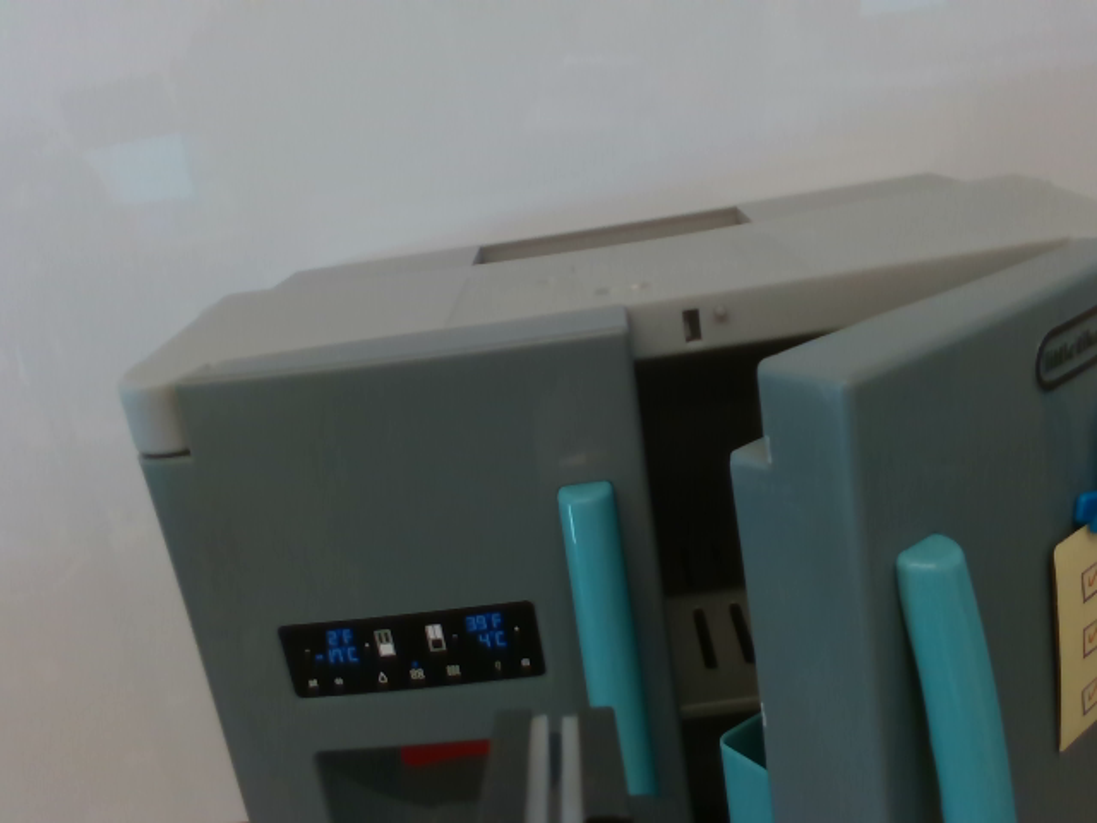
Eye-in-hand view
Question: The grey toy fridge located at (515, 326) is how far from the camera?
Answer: That's 31.5 centimetres.

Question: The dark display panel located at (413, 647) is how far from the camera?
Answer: That's 32.7 centimetres.

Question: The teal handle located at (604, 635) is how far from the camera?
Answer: That's 31.2 centimetres.

